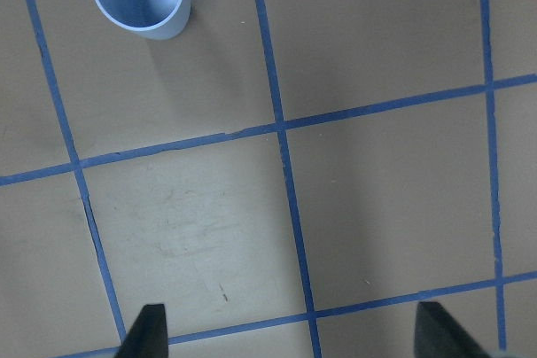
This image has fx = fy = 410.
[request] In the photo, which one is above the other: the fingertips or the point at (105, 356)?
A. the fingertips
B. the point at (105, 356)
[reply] A.
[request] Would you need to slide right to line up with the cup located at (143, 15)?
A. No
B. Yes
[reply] A.
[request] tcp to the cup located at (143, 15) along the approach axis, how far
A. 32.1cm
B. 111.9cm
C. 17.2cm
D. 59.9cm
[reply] A.
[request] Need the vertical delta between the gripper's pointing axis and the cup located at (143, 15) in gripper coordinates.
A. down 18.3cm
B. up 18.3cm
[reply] B.
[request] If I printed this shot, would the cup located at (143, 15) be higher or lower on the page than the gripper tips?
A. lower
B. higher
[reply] B.
